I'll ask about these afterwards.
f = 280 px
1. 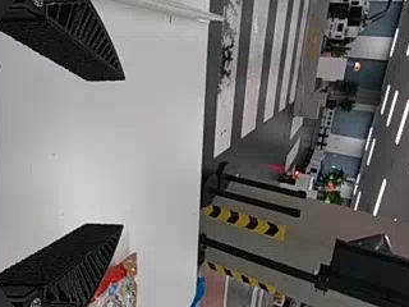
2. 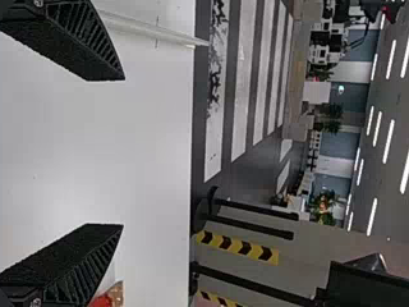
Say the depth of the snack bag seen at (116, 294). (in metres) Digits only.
0.43
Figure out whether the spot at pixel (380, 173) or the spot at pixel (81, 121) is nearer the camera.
spot at pixel (81, 121)
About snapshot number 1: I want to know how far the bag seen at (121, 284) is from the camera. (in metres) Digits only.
0.43
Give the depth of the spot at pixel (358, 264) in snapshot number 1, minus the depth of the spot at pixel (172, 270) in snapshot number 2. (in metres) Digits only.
0.83
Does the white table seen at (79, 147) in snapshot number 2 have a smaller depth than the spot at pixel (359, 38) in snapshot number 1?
yes
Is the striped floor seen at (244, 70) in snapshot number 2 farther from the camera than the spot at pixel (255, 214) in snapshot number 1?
yes
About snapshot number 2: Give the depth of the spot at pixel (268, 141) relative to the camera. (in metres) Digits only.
5.09
